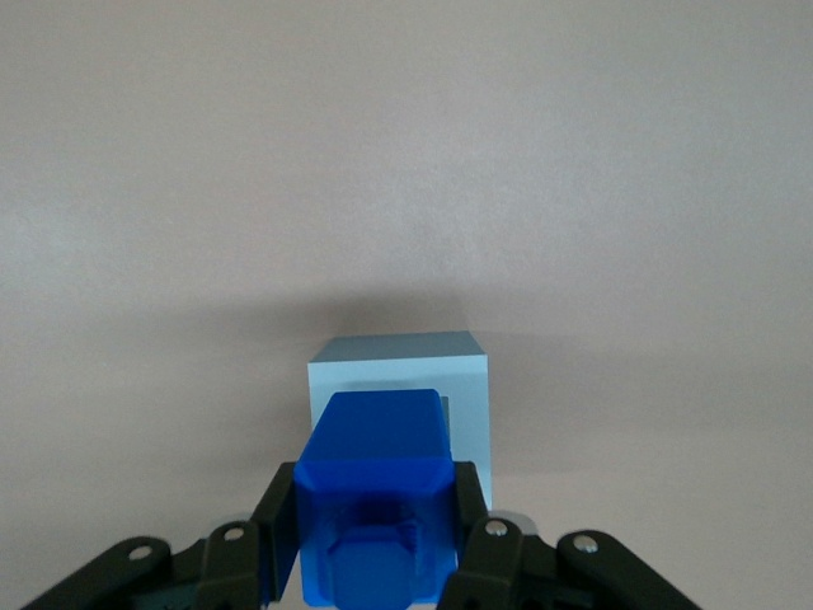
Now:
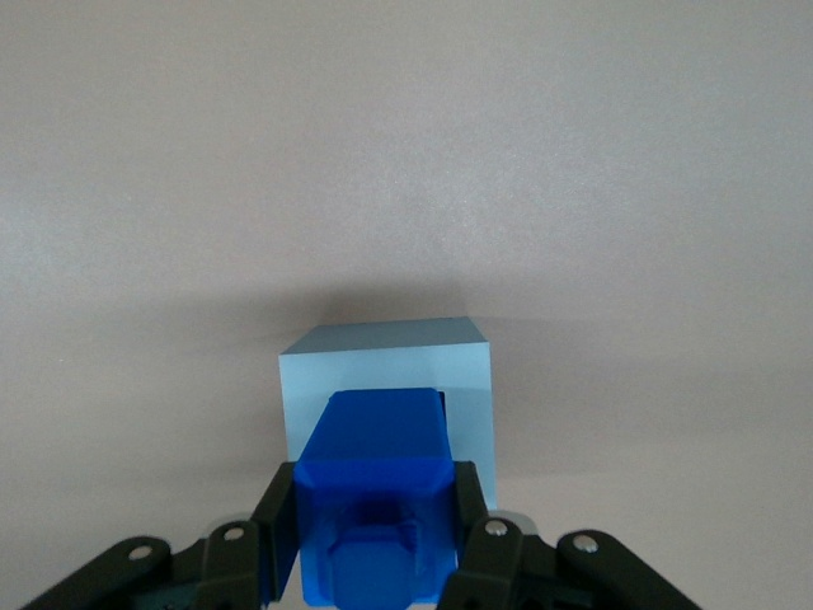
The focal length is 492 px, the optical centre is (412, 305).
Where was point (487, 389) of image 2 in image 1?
[484, 395]
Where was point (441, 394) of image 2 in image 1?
[444, 398]
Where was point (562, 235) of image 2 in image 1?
[552, 260]
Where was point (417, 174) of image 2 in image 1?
[425, 205]
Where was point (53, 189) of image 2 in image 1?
[103, 213]
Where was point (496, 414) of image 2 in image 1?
[491, 419]
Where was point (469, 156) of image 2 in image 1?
[471, 190]
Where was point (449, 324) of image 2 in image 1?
[451, 338]
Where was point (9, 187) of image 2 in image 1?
[64, 210]
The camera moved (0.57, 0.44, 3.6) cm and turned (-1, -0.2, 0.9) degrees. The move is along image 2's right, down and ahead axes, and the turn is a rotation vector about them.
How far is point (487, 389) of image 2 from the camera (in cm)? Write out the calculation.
In image 1: (484, 395)
Lens distortion: small
Without the rotation = (484, 395) rotated by (1, 0.2, -0.9) degrees = (487, 385)
Parallax in y = 385 - 389 = -4 px, too small to triangulate
Estimated depth ≈ 21.0 cm
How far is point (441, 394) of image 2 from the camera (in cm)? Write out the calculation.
In image 1: (444, 398)
Lens distortion: small
Without the rotation = (444, 398) rotated by (1, 0.2, -0.9) degrees = (447, 389)
Parallax in x = 447 - 441 = 6 px, too small to triangulate
Estimated depth ≈ 21.0 cm
